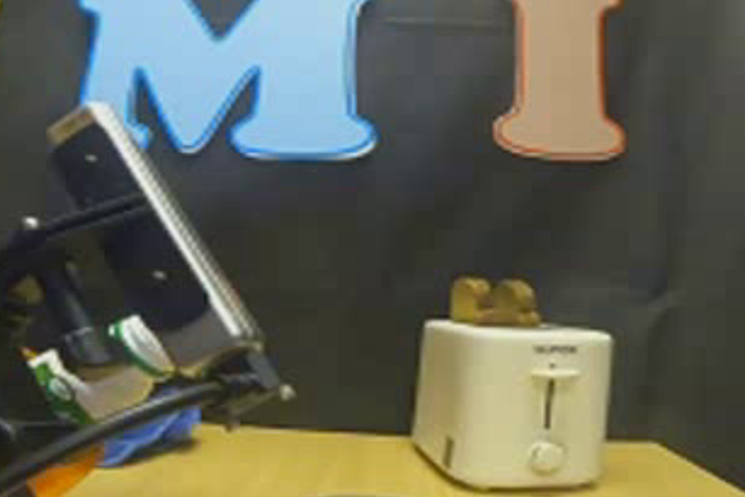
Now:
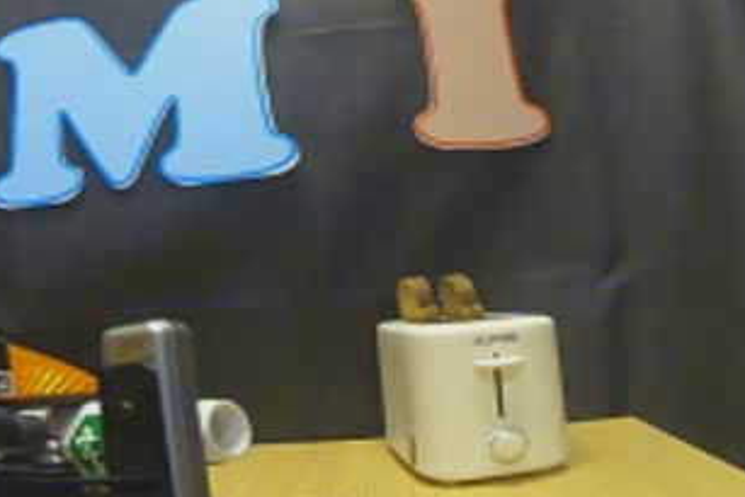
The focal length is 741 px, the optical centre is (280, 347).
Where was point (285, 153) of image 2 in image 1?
[360, 139]
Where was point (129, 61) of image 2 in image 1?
[216, 28]
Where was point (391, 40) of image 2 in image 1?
[485, 39]
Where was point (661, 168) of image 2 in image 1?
[726, 202]
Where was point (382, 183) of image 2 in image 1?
[450, 181]
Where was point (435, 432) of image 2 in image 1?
[475, 436]
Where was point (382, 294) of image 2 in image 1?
[434, 292]
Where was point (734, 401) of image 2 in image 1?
out of view
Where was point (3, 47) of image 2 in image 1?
out of view
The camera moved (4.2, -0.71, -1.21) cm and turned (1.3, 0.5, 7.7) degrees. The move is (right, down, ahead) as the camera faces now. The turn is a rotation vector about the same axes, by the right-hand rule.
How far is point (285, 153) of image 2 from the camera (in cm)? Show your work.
Same point in image 1: (360, 139)
Lens distortion: too large to triangulate
Depth ≈ 78.4 cm
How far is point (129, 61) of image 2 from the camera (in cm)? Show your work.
Same point in image 1: (216, 28)
Lens distortion: too large to triangulate
Depth ≈ 79.3 cm
